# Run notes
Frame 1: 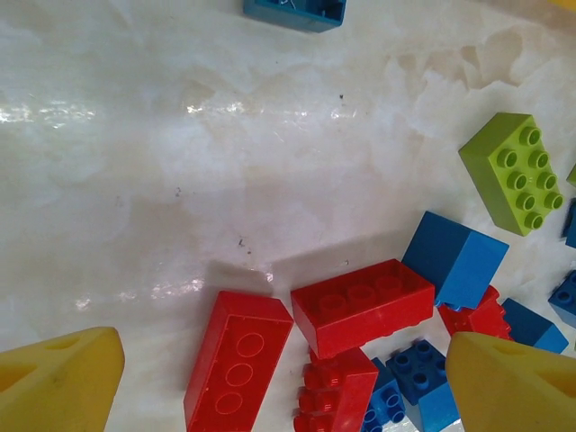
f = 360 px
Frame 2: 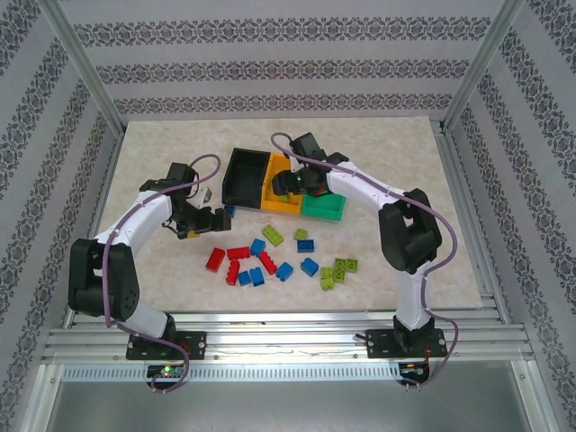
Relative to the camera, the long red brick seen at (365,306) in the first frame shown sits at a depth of 16.8 centimetres.
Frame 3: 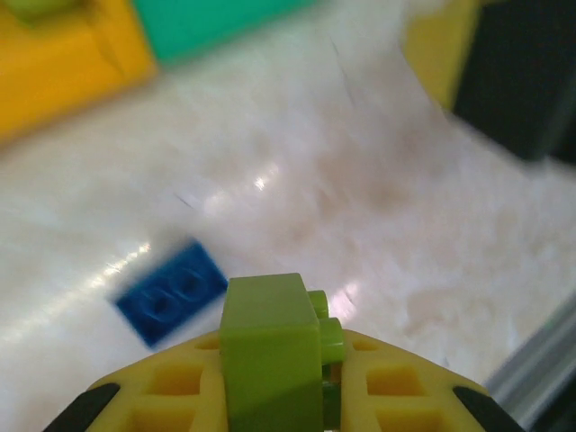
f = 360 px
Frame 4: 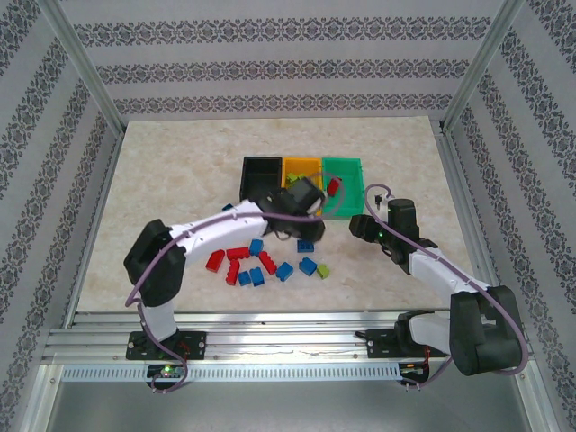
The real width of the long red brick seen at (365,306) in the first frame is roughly 3.7 centimetres.
